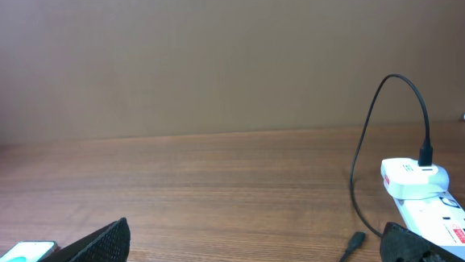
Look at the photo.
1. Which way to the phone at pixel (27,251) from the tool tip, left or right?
left
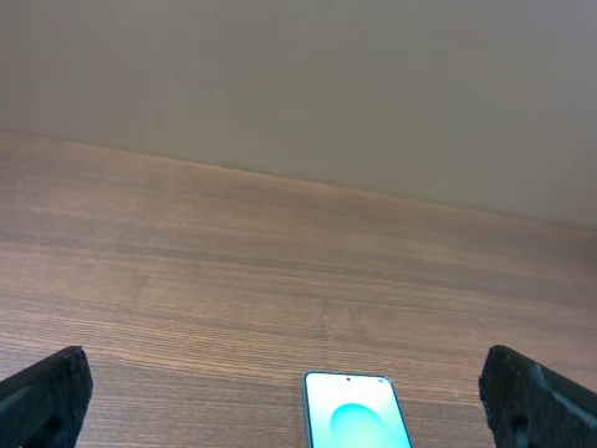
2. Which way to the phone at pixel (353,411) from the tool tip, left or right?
right
